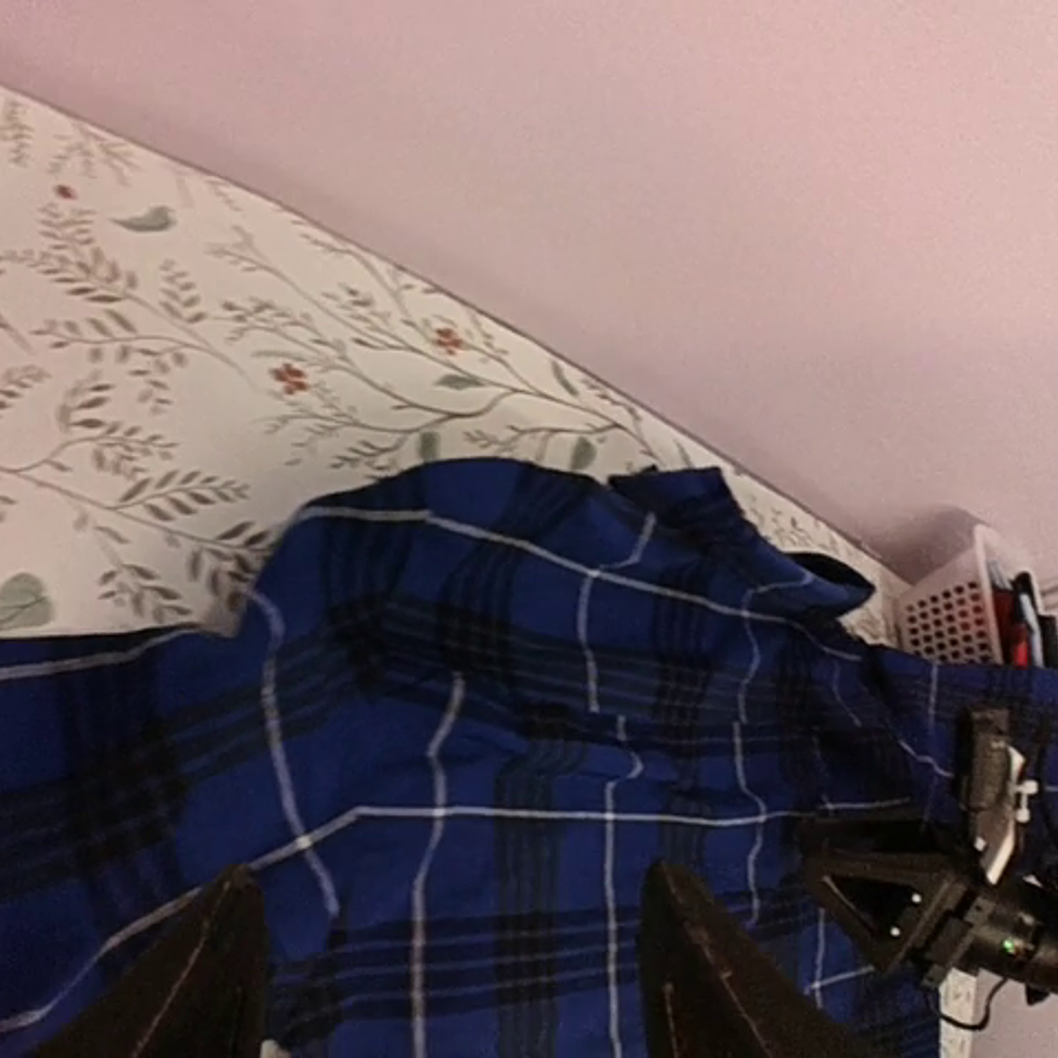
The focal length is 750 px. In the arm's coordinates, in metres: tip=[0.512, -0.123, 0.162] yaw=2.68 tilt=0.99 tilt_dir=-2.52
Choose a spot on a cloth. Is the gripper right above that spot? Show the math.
Cloth: at (505, 684)
Going straight down, the gripper lands at: (185, 842)
Gap right in the image ≈ 0.132 m
Gap up in the image ≈ 0.065 m
Image right, in the arm's axes = (cos(yaw), sin(yaw)) = (cos(2.68), sin(2.68)) = (-0.895, 0.445)
Image up, in the arm's axes = (-sin(yaw), cos(yaw)) = (-0.445, -0.895)
Move = gap right × image right + gap up × image up = 0.132 × (-0.895, 0.445) + 0.065 × (-0.445, -0.895) = (-0.147, 0.001) m
Target = tip + move = (0.512, -0.123) + (-0.147, 0.001) = (0.365, -0.122) m
Length of the move = √((-0.147)² + 0.001²) = 0.147 m
Lined up (within 0.02 m)? 0.147 ≥ 0.02, so no
